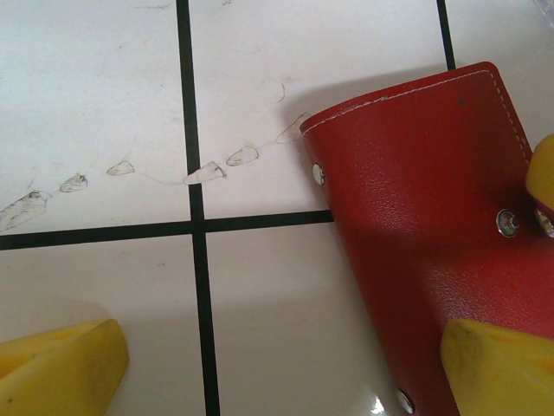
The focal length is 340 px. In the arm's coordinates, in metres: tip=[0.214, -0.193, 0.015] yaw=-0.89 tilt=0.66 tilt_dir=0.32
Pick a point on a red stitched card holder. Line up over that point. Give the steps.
Red stitched card holder: pixel (434, 217)
Where the gripper would land: (271, 328)
Offset right in the image ≈ 0.042 m
Offset up in the image ≈ 0.033 m
Image right, in the arm's axes = (cos(yaw), sin(yaw)) = (cos(-0.89), sin(-0.89)) = (0.629, -0.777)
Image up, in the arm's axes = (-sin(yaw), cos(yaw)) = (0.777, 0.629)
Move = offset right × image right + offset up × image up = 0.042 × (0.629, -0.777) + 0.033 × (0.777, 0.629) = (0.052, -0.012) m
Goal = tip + move = (0.214, -0.193) + (0.052, -0.012) = (0.266, -0.205) m
Distance to move = √(0.052² + (-0.012)²) = 0.053 m
Already lined up (within 0.02 m)? 0.053 ≥ 0.02, so no
